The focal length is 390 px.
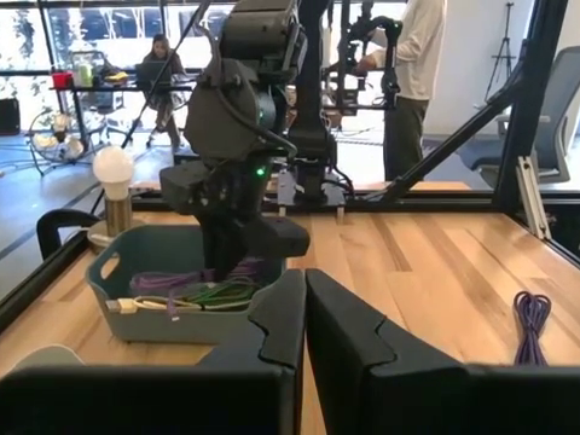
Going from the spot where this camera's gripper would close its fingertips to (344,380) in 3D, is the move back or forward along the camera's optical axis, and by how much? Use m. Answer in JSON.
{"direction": "back", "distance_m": 0.041}

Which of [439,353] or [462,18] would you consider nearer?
[439,353]

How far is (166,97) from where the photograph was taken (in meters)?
3.66

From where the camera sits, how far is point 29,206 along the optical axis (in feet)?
10.19

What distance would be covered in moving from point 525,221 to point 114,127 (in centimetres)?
418.9

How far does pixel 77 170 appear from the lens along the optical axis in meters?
3.97

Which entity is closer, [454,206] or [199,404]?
[199,404]

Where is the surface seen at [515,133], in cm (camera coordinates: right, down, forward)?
(39.1, -14.6, 69.8)

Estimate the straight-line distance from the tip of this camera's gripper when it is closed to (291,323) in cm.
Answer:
3.7

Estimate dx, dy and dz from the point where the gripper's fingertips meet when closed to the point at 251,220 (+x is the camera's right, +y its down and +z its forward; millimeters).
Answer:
(-40, -17, 248)

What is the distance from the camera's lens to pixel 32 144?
3.92m

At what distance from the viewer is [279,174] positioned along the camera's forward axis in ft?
2.47

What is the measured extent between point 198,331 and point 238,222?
12.6cm

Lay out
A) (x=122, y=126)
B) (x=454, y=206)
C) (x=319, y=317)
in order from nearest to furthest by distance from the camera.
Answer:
(x=319, y=317), (x=454, y=206), (x=122, y=126)

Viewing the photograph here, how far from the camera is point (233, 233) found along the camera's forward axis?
0.36 meters

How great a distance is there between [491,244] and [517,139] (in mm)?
207

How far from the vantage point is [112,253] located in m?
0.45

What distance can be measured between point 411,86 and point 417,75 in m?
0.06

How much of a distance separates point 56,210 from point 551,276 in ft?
2.47

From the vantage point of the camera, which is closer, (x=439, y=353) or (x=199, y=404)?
(x=199, y=404)

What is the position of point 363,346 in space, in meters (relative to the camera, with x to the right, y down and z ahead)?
(0.012, 0.021, 0.065)

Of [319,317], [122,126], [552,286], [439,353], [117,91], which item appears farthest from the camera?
[122,126]

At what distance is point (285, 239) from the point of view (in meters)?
0.37

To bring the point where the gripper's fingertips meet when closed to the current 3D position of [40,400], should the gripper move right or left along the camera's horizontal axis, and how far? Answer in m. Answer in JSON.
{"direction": "left", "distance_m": 0.027}

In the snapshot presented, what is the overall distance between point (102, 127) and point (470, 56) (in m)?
4.11

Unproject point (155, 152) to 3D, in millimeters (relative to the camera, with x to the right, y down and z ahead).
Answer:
(-1419, -680, 4047)

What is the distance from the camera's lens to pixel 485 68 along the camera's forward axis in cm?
451.3
